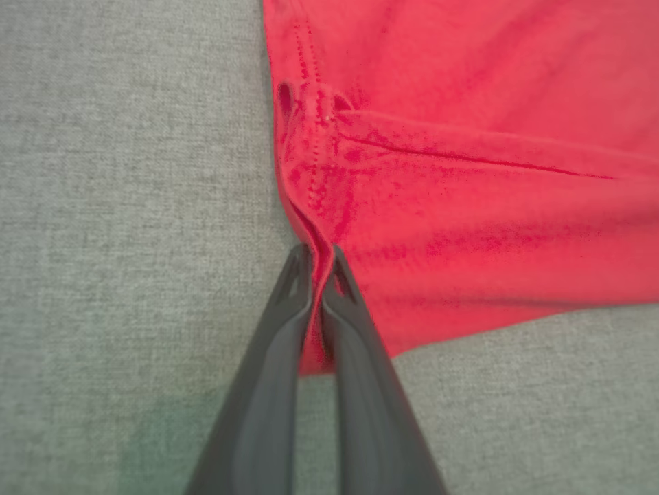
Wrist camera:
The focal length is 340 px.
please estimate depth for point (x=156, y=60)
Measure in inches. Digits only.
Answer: 4.6
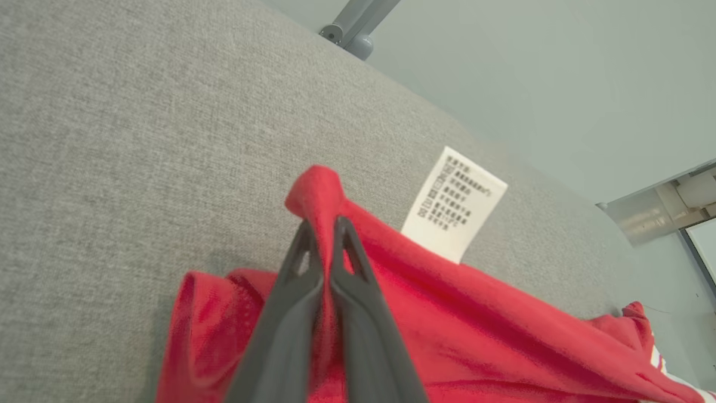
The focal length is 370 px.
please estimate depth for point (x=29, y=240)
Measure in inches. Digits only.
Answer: 3.7
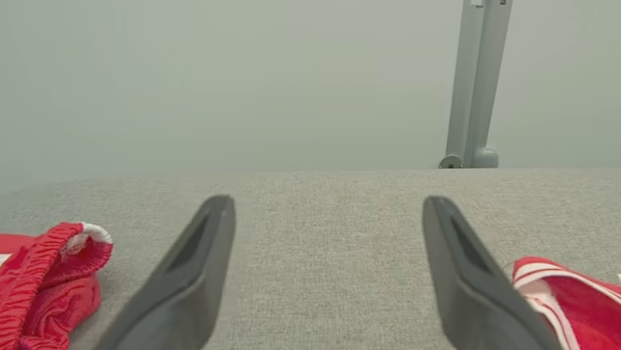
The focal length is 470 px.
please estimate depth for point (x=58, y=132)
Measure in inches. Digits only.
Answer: 29.1
